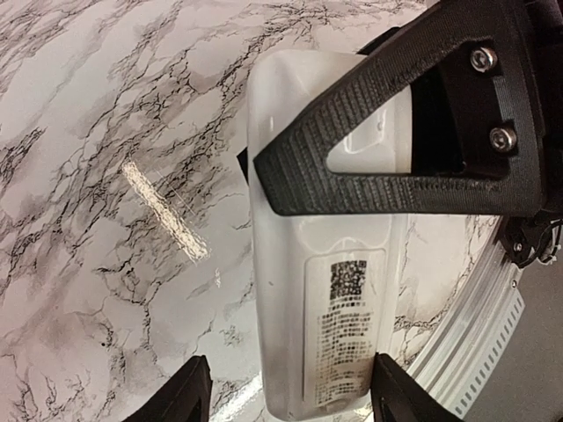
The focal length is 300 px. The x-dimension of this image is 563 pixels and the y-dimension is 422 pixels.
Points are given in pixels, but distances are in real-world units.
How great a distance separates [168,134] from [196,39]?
0.353 feet

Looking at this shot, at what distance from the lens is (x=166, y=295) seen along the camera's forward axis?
20.0 centimetres

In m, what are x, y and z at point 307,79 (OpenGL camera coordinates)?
(0.005, 0.034, -0.068)

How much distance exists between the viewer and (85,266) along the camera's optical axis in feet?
0.612

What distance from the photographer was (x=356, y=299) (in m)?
0.082

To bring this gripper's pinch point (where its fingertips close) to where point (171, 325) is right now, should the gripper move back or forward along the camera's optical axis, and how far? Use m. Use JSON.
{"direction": "forward", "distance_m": 0.104}

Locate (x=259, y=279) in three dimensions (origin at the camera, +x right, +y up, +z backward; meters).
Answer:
(-0.008, -0.018, -0.084)

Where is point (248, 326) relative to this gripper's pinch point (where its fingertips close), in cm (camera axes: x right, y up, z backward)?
(-3.0, -2.9, -11.9)

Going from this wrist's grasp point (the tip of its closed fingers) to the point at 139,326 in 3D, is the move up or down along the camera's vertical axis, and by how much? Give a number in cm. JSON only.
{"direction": "down", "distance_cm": 2.7}

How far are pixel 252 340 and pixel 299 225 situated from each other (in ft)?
0.544

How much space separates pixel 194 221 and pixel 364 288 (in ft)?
0.534

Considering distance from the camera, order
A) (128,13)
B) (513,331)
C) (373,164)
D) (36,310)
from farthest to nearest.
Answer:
(513,331) > (128,13) > (36,310) > (373,164)

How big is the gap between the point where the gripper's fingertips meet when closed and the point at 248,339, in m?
0.127

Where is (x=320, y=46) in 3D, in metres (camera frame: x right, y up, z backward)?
(0.036, 0.181, -0.278)

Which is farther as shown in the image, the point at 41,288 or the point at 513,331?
the point at 513,331

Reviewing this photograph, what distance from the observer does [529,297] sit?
306 millimetres

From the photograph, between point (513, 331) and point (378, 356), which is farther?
point (513, 331)

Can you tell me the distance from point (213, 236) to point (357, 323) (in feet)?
0.508

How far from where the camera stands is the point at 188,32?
24.1 centimetres

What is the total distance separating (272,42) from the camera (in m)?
0.263

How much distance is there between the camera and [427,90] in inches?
3.17

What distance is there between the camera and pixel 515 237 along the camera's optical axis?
0.297 metres

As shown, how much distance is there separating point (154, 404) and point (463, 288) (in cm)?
30.9

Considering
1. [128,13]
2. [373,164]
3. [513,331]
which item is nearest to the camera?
[373,164]

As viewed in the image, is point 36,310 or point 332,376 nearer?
point 332,376

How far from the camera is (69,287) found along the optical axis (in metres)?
0.180

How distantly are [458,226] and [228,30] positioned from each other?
0.315 meters
